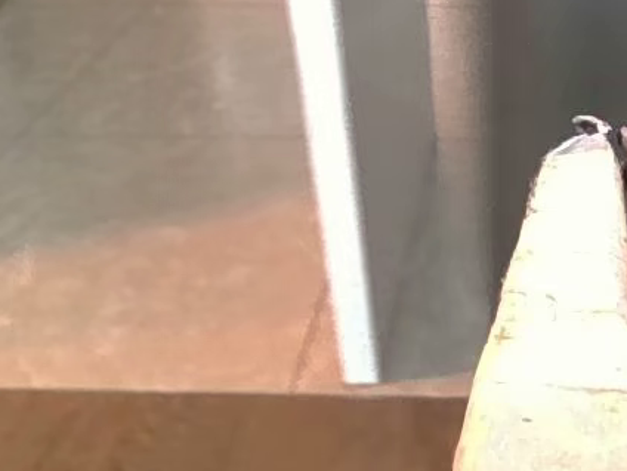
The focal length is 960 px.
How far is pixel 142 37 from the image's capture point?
2123 mm

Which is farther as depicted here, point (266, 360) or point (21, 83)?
point (21, 83)

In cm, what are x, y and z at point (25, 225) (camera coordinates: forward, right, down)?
(152.8, -40.2, -1.6)

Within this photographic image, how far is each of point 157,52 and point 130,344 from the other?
92.7 centimetres

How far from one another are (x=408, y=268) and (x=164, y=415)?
1.213 ft

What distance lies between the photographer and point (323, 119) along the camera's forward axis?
945 millimetres

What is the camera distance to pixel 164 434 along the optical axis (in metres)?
1.131

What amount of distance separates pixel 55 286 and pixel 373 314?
1.616ft

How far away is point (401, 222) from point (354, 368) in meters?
0.226

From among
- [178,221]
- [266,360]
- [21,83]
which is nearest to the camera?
[266,360]

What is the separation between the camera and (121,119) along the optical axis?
1.800 metres

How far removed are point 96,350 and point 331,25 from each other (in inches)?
22.17

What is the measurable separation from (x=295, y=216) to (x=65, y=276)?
0.316 meters

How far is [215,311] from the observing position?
4.259 feet

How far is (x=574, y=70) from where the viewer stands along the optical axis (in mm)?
310

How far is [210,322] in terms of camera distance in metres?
1.281

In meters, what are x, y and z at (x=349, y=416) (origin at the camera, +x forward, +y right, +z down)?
(1.108, 0.045, 0.203)

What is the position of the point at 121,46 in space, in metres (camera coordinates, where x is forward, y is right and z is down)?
(2.085, -0.372, -0.384)

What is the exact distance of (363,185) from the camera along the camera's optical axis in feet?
3.376

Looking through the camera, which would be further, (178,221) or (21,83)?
(21,83)

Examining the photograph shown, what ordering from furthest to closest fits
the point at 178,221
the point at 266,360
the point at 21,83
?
1. the point at 21,83
2. the point at 178,221
3. the point at 266,360

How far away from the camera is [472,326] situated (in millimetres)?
1208
